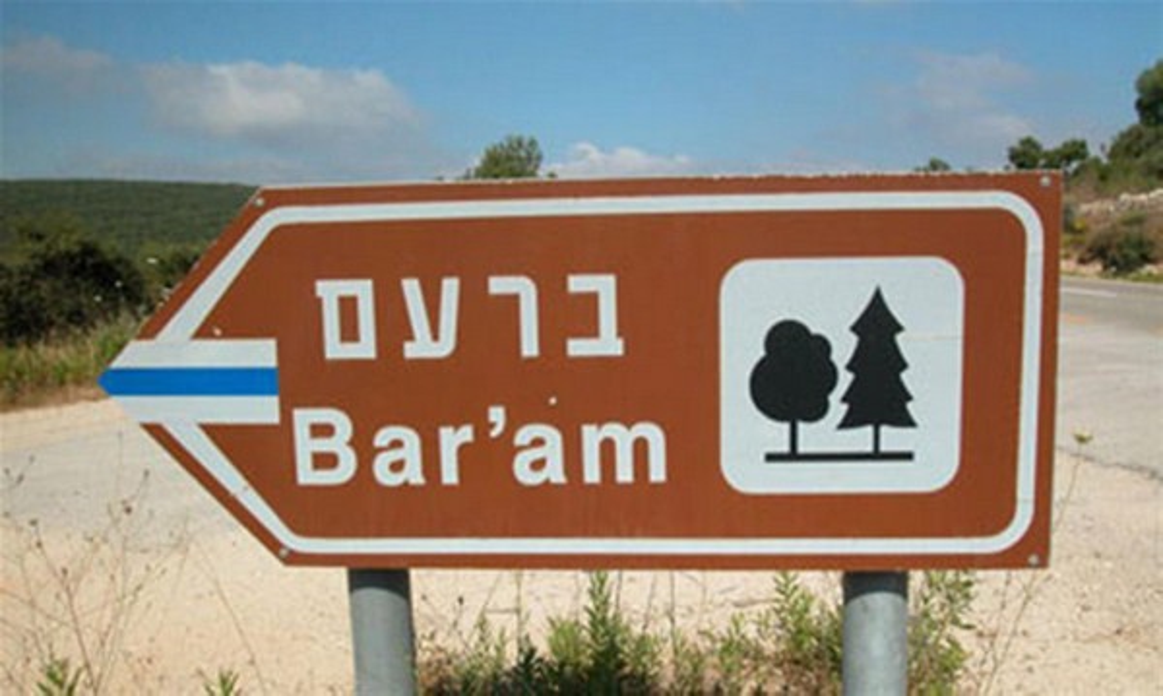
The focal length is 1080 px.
Judging by the image, how wide do you think the white square icon is (metres)? Answer in a sentence.
The width of the white square icon is 0.33 m.
Could you tell me how long the blue stripe on sign is in the real world (metres)? Answer in a sentence.
The longest visible dimension of the blue stripe on sign is 0.25 m.
depth from camera for the blue stripe on sign
Measure in metres. Answer in a sentence.
The picture puts the blue stripe on sign at a depth of 1.48 m.
